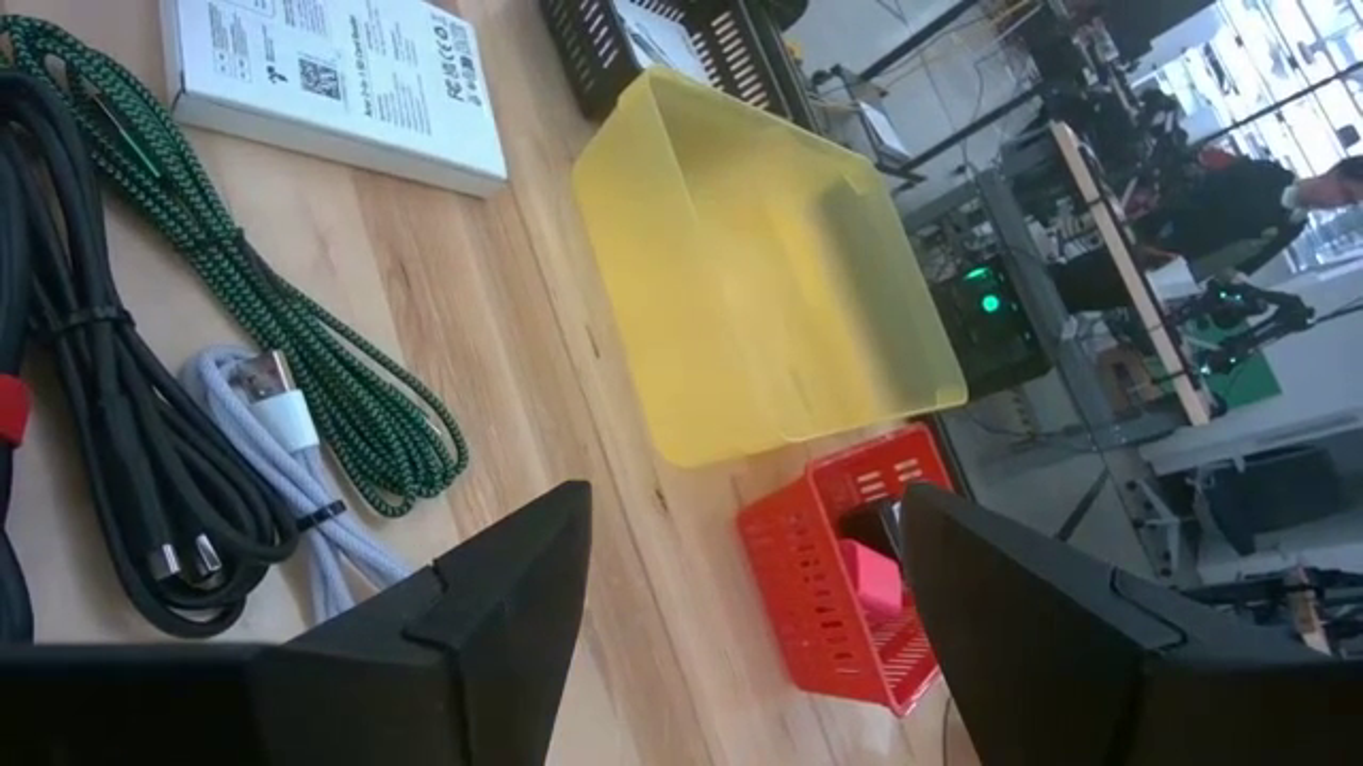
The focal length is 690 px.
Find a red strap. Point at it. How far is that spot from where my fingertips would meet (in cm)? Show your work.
Where the fingertips would meet: at (752, 503), depth ≈ 10.9 cm
Red strap: at (11, 386), depth ≈ 14.7 cm
Forward = object depth − fingertip depth = 14.7 − 10.9 = 3.8 cm
Right of the fingertips ≈ -15.5 cm
Down from the fingertips ≈ -1.8 cm
Distance = √(forward² + right² + down²) = √(3.8² + (-15.5)² + (-1.8)²) = 16.1 cm
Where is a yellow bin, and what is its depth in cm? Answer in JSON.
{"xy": [789, 347], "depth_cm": 45.0}
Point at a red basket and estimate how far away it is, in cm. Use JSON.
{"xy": [859, 658], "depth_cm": 29.7}
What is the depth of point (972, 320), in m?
2.675
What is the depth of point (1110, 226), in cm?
245.3
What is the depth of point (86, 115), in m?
0.189
